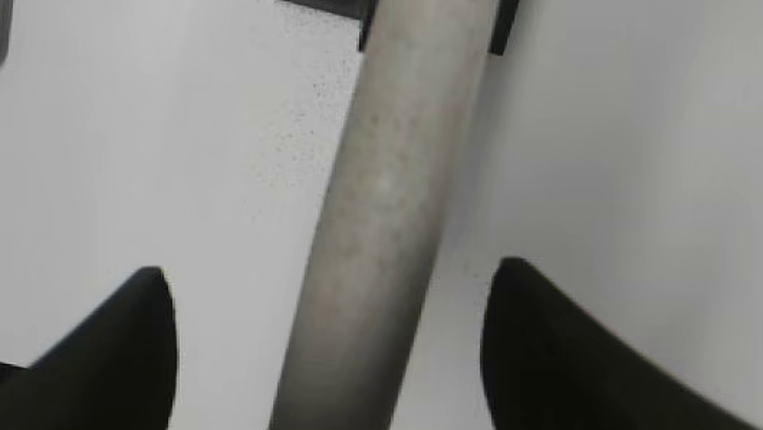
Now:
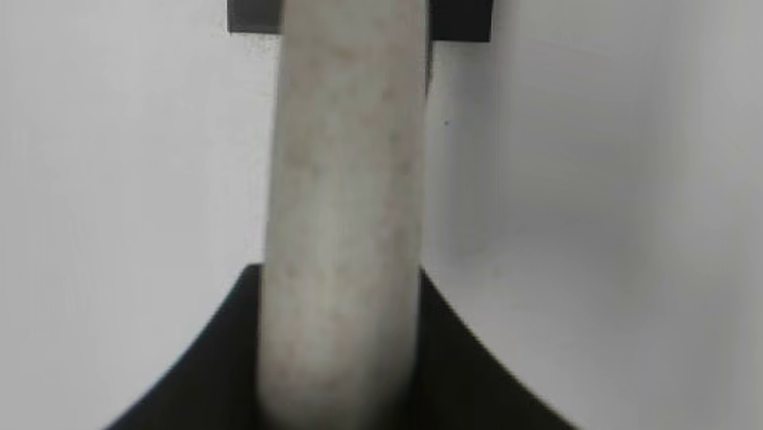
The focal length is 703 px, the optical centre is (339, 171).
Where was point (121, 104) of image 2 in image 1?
[161, 44]
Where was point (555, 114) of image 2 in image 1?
[546, 132]
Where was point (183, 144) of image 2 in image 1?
[209, 93]
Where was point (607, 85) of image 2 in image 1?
[596, 116]
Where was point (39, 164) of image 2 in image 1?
[71, 84]
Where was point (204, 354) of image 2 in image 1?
on the gripper
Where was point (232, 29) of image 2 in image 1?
out of view
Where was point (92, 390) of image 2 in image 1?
[68, 310]
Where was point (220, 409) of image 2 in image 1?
on the gripper
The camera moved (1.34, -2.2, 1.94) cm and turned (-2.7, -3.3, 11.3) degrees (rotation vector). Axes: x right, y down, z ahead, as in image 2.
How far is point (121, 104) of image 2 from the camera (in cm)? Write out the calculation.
In image 1: (161, 44)
Lens distortion: small
Without the rotation = (161, 44) rotated by (2.7, 3.3, -11.3) degrees = (178, 45)
Shift in y = 45 - 104 = -59 px
Pixels from centre = 45 - 171 = -126 px
Depth = (focal length × move down - pixels from centre × move ahead) / shift = (703 × (-2.2) - (-126) × 1.94) / (-59) = (-1546.6 - (-244.44)) / (-59) = -1302.16 / (-59) = 22.1 cm
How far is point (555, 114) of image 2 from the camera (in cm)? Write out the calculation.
In image 1: (546, 132)
Lens distortion: small
Without the rotation = (546, 132) rotated by (2.7, 3.3, -11.3) degrees = (576, 53)
Shift in y = 53 - 114 = -61 px
Pixels from centre = 53 - 171 = -118 px
Depth = (focal length × move down - pixels from centre × move ahead) / shift = (703 × (-2.2) - (-118) × 1.94) / (-61) = (-1546.6 - (-228.92)) / (-61) = -1317.68 / (-61) = 21.6 cm
